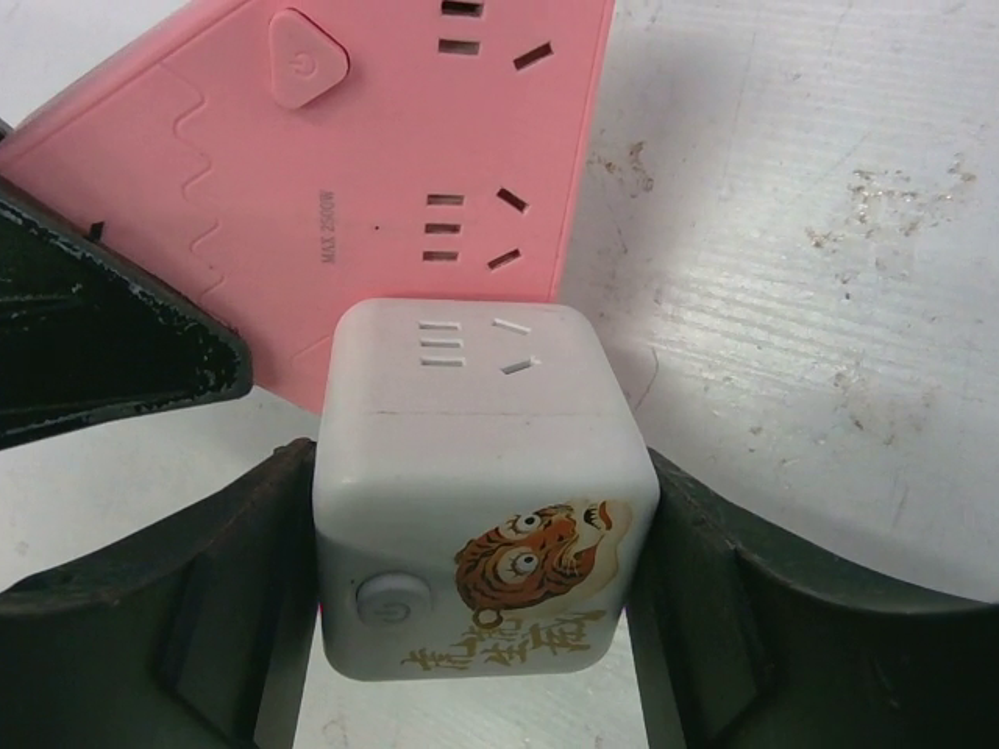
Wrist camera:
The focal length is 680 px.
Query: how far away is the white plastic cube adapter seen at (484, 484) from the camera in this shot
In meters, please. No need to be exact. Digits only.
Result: 0.10
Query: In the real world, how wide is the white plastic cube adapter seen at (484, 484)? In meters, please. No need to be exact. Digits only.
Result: 0.05
